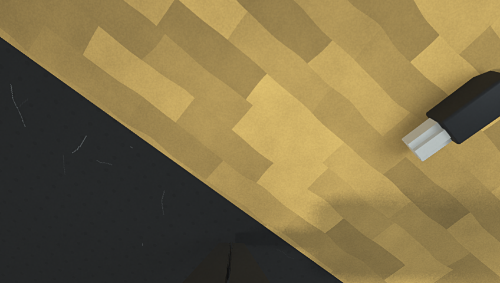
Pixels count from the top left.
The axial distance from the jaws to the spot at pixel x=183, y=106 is 0.5 cm.
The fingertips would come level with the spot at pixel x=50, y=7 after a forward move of 0.6 cm.
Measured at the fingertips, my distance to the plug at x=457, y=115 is 12.4 cm.
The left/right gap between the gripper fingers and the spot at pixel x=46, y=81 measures 8.5 cm to the left.
